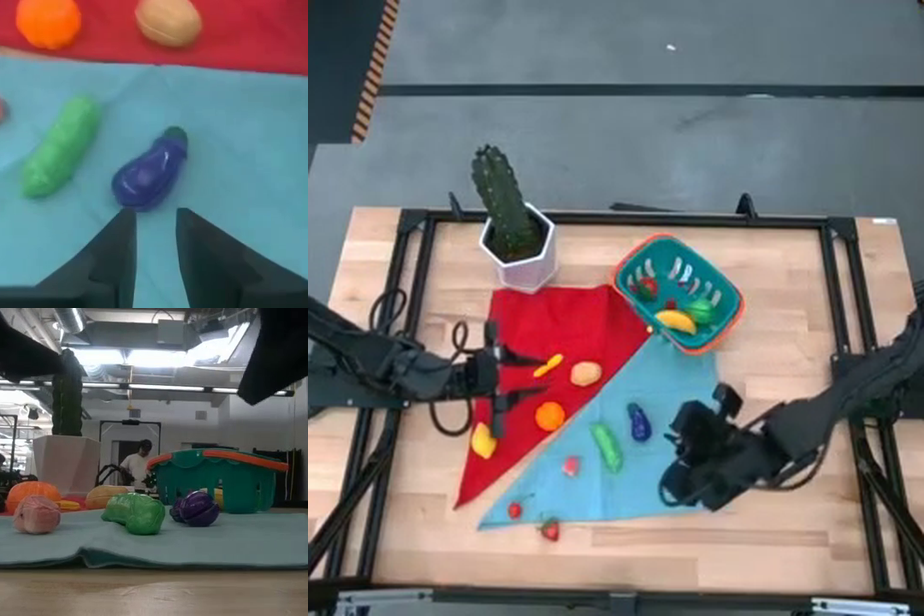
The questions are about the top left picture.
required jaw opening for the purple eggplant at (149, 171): 3 centimetres
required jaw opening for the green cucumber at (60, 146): 3 centimetres
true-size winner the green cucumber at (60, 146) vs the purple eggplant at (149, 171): the green cucumber
